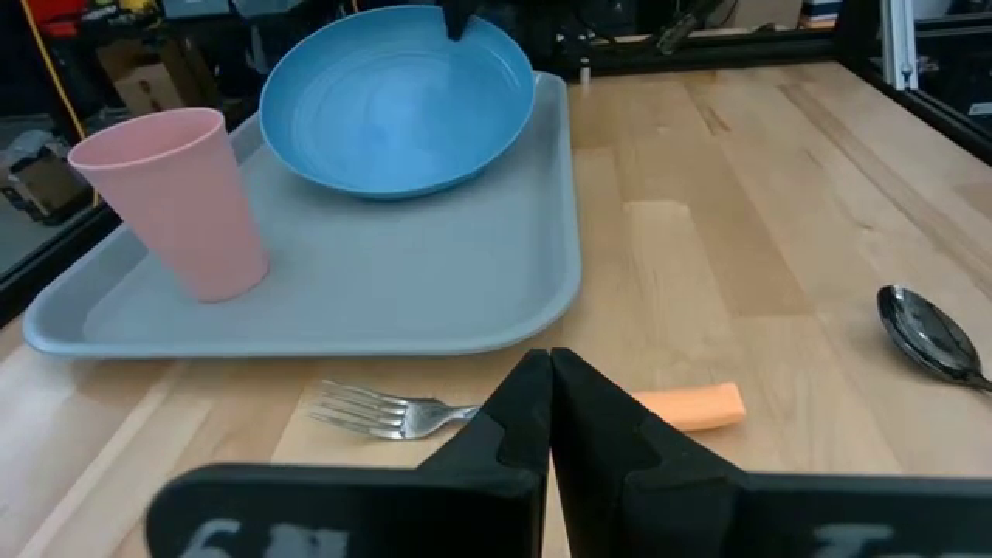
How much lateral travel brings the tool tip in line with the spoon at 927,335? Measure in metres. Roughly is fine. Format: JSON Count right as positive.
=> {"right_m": 0.20}
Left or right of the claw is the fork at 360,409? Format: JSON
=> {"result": "left"}
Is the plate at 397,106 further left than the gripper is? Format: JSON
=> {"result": true}
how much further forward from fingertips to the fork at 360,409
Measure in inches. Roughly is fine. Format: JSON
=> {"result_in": 5}
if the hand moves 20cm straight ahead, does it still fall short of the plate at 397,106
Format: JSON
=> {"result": true}
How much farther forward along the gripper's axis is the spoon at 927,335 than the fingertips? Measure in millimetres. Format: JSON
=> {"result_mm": 121}
